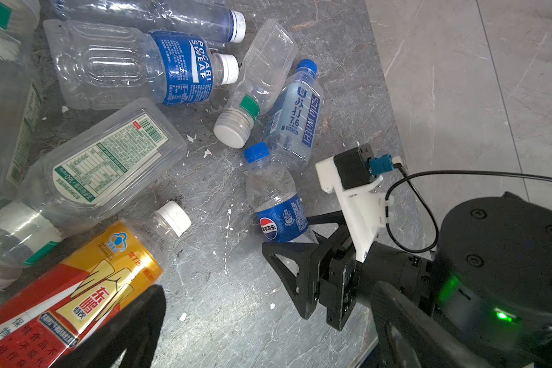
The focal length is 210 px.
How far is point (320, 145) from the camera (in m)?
0.379
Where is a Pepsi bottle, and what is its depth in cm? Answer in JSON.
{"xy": [273, 197], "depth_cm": 24.7}
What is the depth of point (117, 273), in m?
0.154
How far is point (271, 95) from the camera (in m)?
0.267
